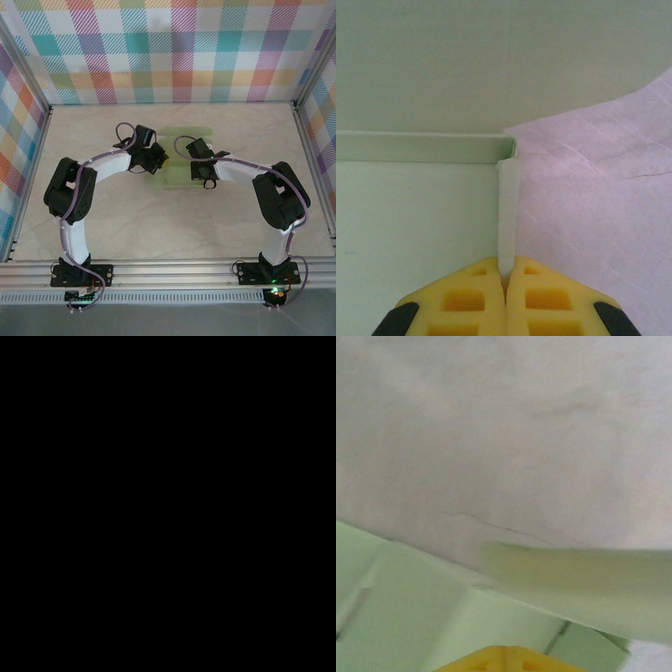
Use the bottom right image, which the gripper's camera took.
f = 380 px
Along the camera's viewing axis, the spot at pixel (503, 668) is 0.075 m out.
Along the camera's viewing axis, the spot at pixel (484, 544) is 0.155 m out.
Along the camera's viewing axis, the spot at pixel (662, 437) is 0.223 m out.
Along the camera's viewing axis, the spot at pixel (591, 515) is 0.203 m out.
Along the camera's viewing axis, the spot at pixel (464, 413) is 0.125 m out.
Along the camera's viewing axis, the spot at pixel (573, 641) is 0.214 m out.
